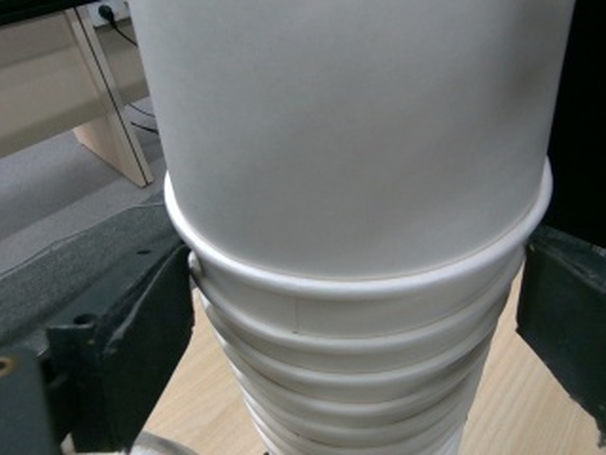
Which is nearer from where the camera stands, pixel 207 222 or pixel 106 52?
pixel 207 222

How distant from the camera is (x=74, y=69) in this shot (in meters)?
1.33

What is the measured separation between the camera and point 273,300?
6.9cm

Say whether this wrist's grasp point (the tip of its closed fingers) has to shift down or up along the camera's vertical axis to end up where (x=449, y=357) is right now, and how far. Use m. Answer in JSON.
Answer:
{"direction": "down", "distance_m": 0.018}

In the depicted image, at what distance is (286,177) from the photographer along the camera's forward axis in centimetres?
5.6

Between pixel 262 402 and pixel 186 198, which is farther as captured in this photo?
pixel 262 402

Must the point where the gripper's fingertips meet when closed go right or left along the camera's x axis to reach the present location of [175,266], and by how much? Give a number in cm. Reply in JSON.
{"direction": "left", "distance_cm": 4.2}

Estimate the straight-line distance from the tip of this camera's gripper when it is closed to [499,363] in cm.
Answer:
29.4

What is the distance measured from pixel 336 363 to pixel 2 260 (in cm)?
173.7

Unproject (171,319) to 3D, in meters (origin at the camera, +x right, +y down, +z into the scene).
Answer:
(-0.027, 0.019, 0.085)

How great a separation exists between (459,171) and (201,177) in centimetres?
3.8

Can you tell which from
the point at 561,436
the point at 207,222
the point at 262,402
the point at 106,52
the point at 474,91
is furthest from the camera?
the point at 106,52

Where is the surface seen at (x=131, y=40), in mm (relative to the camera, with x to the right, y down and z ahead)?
(-572, -625, 1401)

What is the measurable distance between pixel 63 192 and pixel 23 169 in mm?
306

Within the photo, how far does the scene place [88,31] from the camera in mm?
1295

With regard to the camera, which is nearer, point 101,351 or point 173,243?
point 101,351

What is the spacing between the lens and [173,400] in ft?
1.13

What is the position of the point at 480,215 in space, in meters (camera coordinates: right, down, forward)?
(0.027, -0.002, 0.061)

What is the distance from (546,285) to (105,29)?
1.56 m

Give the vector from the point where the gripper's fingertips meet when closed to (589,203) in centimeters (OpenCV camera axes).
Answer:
(30.9, -3.4, 33.3)

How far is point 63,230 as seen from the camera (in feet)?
5.09

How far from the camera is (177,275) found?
0.09 meters

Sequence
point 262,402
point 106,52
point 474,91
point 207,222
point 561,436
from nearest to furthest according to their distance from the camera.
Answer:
point 474,91 < point 207,222 < point 262,402 < point 561,436 < point 106,52

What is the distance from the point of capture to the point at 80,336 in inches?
2.46

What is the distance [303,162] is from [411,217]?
0.02 metres

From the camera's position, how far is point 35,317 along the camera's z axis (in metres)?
1.25
